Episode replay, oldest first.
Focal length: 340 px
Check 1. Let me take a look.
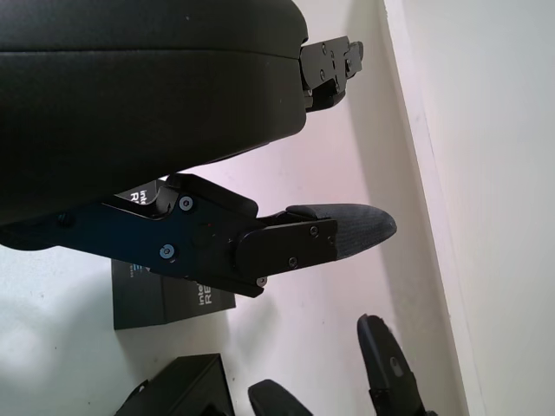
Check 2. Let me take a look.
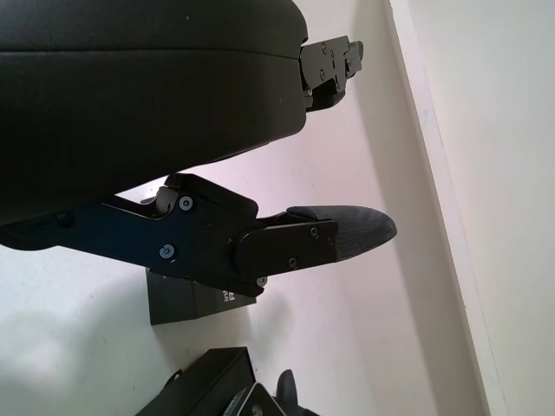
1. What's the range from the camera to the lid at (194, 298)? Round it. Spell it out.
twenty centimetres
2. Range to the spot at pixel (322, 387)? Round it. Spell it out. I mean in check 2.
thirty-eight centimetres
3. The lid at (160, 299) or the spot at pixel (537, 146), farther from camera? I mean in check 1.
the spot at pixel (537, 146)
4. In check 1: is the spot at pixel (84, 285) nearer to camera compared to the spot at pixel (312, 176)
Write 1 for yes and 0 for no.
1
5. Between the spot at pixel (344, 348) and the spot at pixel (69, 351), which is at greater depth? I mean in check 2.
the spot at pixel (344, 348)
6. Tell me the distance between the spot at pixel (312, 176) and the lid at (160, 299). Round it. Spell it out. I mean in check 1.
thirty-six centimetres
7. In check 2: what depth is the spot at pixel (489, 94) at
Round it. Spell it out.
forty-five centimetres
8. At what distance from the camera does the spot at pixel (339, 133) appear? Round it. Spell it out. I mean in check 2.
fifty-one centimetres
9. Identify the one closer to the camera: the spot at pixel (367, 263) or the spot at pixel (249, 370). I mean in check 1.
the spot at pixel (249, 370)
